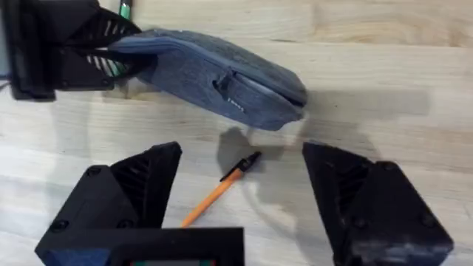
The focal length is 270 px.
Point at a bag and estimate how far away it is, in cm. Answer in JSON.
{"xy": [204, 69], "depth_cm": 27.8}
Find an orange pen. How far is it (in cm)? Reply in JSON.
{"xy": [245, 163], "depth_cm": 33.9}
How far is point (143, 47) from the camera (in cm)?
27.6
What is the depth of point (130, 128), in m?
0.381
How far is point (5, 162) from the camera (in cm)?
42.8
